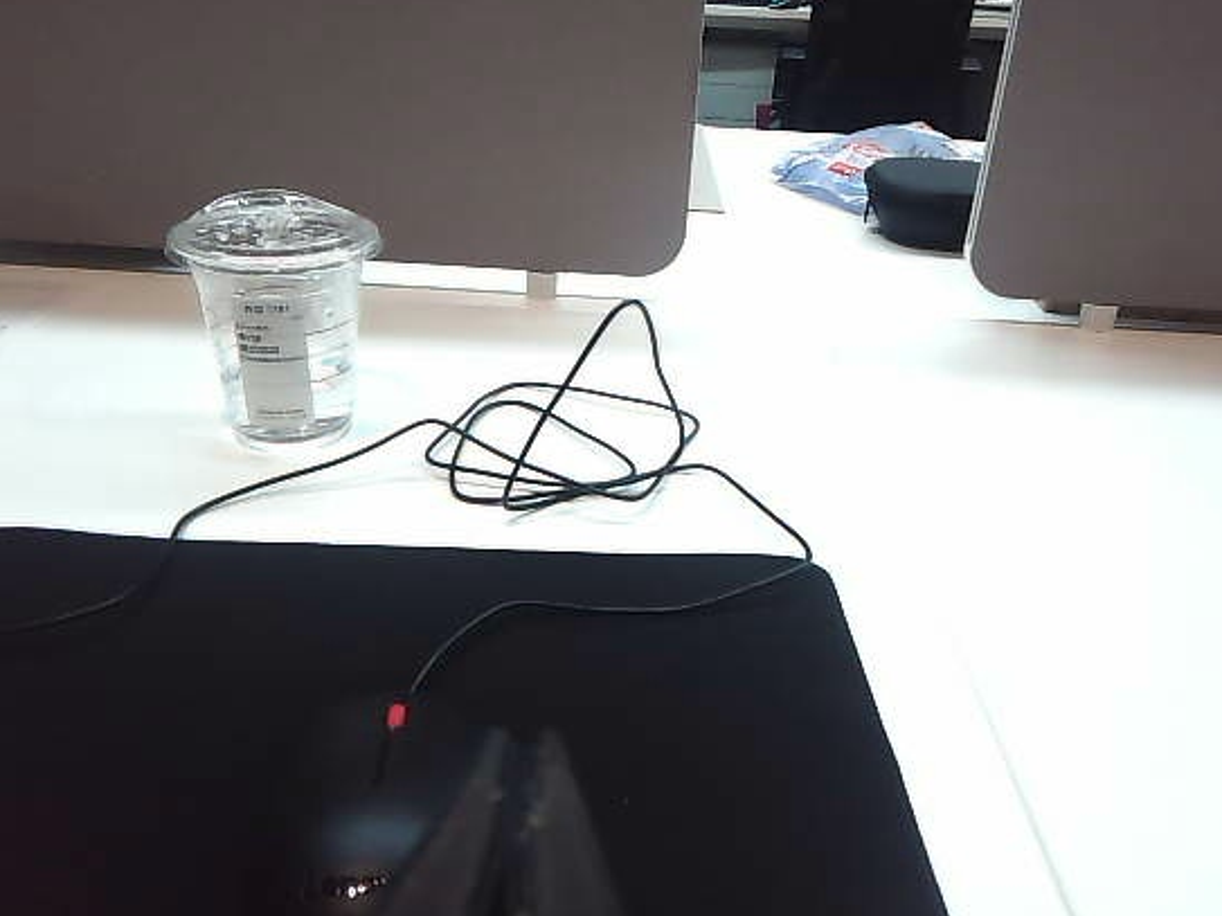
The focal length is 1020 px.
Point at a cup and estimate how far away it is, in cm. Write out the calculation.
Location: (273, 257)
Endpoints: (274, 190), (274, 444)
Size in pixels = 444 - 190 = 254 px
True size: about 12.7 cm
Depth = focal length * true size / size in pixels = 1020 * 12.7 / 254 = 51.0 cm
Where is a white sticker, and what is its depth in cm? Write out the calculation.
Location: (266, 316)
Endpoints: (242, 361), (307, 357)
Size in pixels = sqrt((307 - 242)^2 + (361 - 357)^2) = 65 px
True size: about 3.0 cm
Depth = focal length * true size / size in pixels = 1020 * 3.0 / 65 = 47.1 cm
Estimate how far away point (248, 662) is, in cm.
36.0
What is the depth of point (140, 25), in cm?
66.1
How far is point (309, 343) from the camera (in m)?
0.49
